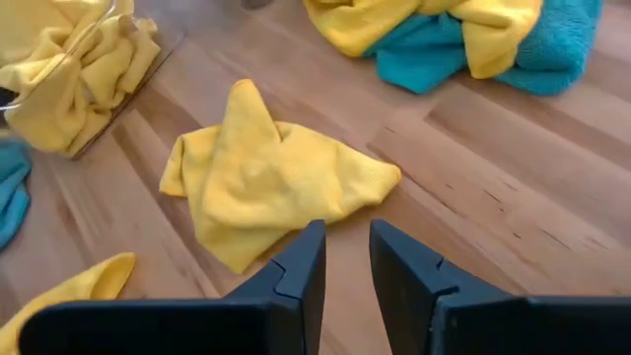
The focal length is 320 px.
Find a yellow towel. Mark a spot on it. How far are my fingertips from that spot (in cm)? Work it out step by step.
Where the fingertips would meet: pixel (352, 232), depth ≈ 10.9 cm
Yellow towel: pixel (266, 177), depth ≈ 25.3 cm
Ahead = object depth − fingertip depth = 25.3 − 10.9 = 14.4 cm
Right of the fingertips ≈ -5.4 cm
Down from the fingertips ≈ -1.9 cm
Distance = √(ahead² + right² + down²) = √(14.4² + (-5.4)² + (-1.9)²) = 15.5 cm
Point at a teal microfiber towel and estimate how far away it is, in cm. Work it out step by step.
Position in the image: (419, 54)
Opposite edges: (401, 24), (443, 81)
Apparent size = √((443 − 401)² + (81 − 24)²) = 71 px
Actual size ≈ 6.1 cm
Depth = focal length × actual size ÷ apparent size = 320 × 6.1 ÷ 71 = 27.5 cm
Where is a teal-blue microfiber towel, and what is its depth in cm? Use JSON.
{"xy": [14, 152], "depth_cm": 41.9}
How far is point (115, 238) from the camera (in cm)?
32.9
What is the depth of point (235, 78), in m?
0.35
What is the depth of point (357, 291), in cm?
23.5
